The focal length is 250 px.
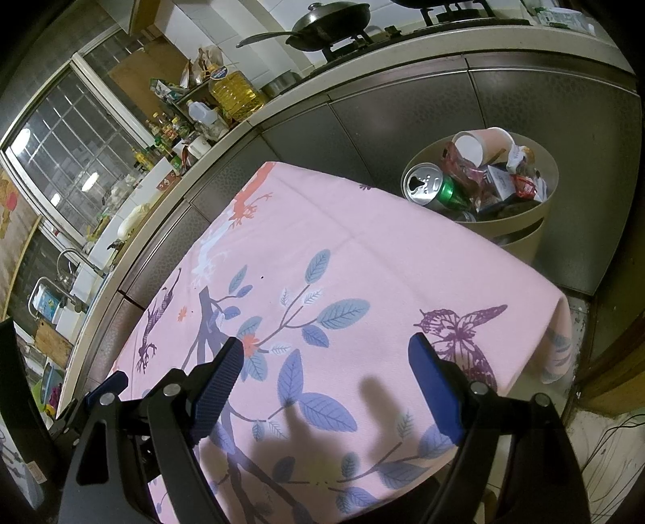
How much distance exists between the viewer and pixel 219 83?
0.77 meters

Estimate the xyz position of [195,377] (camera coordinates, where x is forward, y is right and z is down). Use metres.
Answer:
(0.080, -0.049, 0.041)

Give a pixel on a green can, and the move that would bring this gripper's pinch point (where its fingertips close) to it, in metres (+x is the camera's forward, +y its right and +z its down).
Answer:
(433, 187), offset (0.116, 0.123, -0.133)

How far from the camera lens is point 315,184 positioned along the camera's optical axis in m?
0.34

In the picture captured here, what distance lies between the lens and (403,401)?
5.64 inches

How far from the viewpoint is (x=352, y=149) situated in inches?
25.49

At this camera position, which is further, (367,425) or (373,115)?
(373,115)

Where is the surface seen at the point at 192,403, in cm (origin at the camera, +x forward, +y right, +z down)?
(6.8, -4.5, 4.5)

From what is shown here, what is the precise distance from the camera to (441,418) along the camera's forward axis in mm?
73

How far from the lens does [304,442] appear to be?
15.8 centimetres

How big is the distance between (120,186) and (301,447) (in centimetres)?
135.5

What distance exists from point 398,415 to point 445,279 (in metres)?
0.10

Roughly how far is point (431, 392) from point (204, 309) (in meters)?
0.33

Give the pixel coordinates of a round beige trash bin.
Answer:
(536, 233)

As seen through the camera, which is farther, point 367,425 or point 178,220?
point 178,220

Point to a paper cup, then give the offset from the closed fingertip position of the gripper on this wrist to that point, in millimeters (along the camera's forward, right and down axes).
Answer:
(479, 145), offset (95, 187, -190)

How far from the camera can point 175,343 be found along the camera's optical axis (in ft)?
1.07

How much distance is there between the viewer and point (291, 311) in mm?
238

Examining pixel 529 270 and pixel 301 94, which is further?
pixel 301 94

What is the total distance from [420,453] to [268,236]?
313 mm
